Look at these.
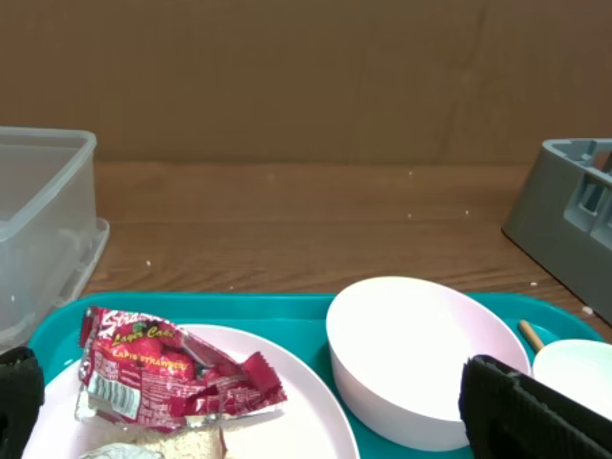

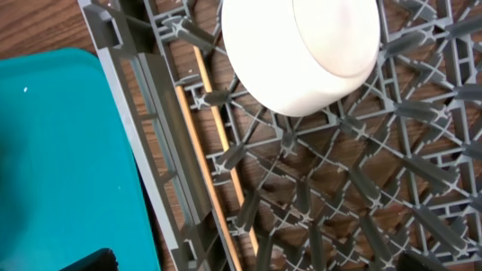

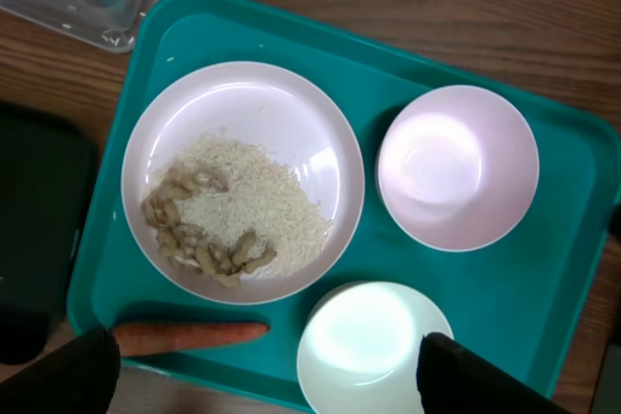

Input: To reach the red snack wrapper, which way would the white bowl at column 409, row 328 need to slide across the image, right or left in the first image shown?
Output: left
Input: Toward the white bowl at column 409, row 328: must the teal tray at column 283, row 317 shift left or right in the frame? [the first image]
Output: right
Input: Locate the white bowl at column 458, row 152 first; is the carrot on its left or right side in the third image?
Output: left
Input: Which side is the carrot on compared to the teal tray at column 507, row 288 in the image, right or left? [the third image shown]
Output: left
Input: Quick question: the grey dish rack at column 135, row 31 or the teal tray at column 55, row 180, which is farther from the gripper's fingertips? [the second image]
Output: teal tray
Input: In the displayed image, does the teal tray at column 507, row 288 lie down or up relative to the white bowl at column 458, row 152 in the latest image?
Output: down
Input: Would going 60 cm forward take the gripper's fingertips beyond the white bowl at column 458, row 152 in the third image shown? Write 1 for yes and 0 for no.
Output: 1
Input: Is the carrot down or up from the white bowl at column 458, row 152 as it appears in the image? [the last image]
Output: down
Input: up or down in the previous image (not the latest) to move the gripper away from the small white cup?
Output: down
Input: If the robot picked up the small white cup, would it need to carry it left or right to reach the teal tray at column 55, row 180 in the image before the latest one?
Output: left
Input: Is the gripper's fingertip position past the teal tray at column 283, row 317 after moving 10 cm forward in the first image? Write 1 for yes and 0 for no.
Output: 0
